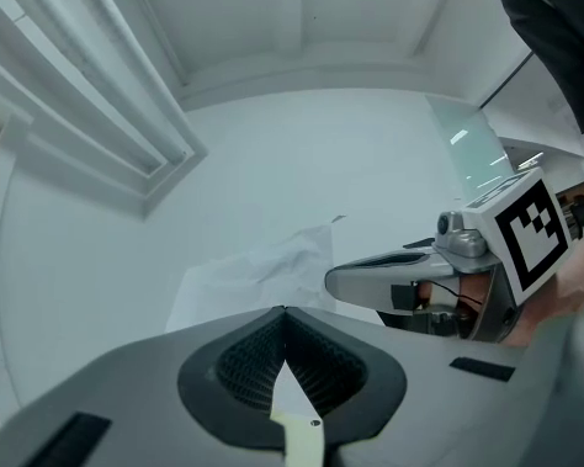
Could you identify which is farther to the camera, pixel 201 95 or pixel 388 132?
pixel 201 95

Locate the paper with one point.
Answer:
(261, 272)

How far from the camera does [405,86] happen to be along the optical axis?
1.53m

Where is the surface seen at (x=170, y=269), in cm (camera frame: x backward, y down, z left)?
(-113.4, 25.6, 83.1)

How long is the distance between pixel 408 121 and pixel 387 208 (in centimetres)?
89.3

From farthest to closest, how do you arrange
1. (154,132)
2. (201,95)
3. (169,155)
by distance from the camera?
(201,95)
(169,155)
(154,132)

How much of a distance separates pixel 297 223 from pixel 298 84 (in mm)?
1493

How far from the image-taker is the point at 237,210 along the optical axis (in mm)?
1196

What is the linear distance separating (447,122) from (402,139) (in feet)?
2.29

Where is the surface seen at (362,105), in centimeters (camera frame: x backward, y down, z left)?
(-133.9, -109.3, -61.9)

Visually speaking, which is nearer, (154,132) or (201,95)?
(154,132)

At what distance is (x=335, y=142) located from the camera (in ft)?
4.18

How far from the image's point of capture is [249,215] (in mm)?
1189

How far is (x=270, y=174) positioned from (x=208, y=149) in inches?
21.69

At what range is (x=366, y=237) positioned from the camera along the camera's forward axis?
1160 mm

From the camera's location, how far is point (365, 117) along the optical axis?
1.31 metres

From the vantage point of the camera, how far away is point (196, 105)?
147.2 centimetres

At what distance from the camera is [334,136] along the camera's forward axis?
1282 mm
